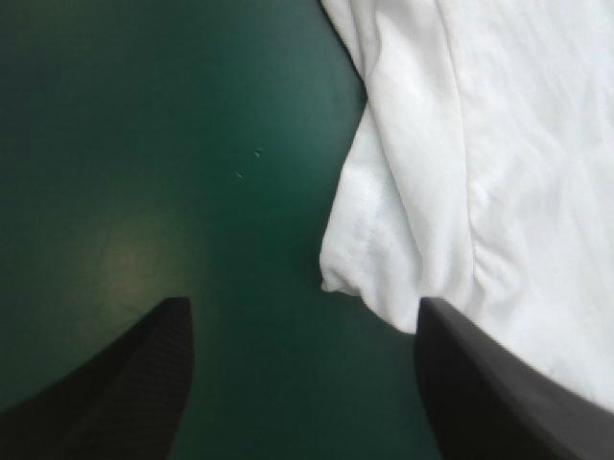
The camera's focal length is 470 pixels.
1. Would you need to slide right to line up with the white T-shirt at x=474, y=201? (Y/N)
Y
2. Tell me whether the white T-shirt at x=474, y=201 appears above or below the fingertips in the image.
above
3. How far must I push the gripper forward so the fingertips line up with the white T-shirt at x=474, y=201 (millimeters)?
approximately 89 mm
